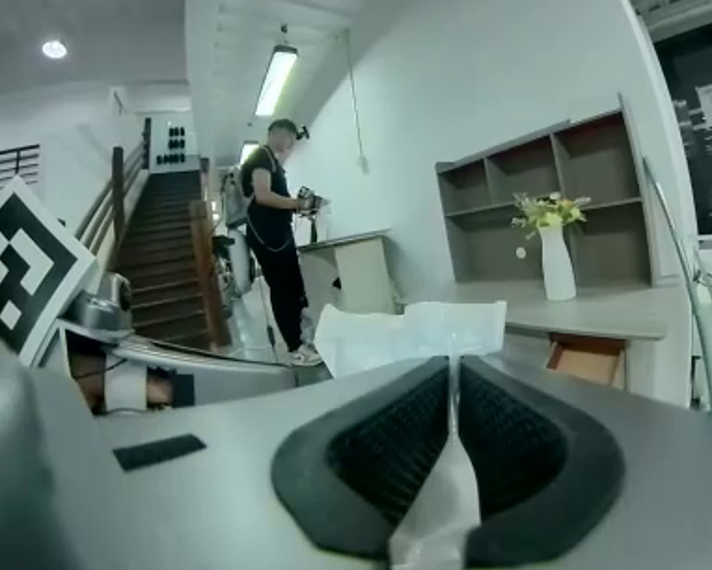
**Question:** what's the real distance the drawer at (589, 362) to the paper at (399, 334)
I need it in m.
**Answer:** 0.731

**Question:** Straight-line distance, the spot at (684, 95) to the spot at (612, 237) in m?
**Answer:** 2.990

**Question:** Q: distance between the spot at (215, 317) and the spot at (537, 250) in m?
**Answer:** 2.725

